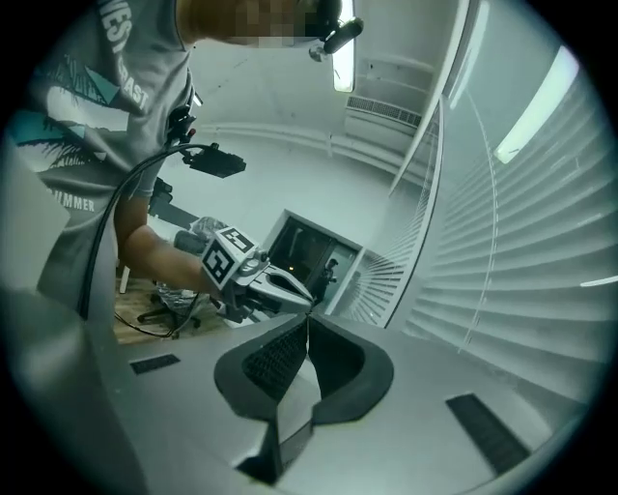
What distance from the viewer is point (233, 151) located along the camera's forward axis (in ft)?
7.732

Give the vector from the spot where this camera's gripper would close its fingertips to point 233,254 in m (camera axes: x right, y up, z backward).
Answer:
(-0.093, 0.040, -0.077)

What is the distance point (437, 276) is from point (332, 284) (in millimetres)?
1614

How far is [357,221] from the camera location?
1648 mm

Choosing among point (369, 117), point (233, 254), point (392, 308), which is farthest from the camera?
point (369, 117)

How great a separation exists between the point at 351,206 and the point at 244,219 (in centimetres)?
145.2

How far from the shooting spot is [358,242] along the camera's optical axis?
1600mm

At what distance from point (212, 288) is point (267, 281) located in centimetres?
10.6

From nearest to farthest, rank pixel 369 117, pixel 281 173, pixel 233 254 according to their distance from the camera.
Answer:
pixel 233 254
pixel 369 117
pixel 281 173

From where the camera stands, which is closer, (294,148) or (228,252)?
(228,252)

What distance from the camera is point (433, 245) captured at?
0.253 meters

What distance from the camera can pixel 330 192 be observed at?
5.870 feet

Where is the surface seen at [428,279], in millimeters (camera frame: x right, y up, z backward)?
(229, -66, -228)

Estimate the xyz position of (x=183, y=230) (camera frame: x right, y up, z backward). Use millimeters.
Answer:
(-873, 104, -846)

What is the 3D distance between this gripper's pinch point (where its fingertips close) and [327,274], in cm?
174.2

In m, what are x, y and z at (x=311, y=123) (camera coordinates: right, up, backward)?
(0.055, 1.869, -1.852)

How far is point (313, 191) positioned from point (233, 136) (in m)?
2.404

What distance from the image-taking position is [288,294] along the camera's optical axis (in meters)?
0.213

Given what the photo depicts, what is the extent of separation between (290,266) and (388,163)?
173.1cm

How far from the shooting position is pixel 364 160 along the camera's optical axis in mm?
1490

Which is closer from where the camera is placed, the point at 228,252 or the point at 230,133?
the point at 228,252

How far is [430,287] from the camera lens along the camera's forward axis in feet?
0.699

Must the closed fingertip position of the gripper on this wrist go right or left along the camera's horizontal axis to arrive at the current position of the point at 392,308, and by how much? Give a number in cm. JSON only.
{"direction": "right", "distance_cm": 17.9}

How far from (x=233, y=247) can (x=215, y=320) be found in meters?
1.905

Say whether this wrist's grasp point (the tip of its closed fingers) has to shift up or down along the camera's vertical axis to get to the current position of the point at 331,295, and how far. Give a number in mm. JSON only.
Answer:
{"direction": "down", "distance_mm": 565}

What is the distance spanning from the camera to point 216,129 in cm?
254.7
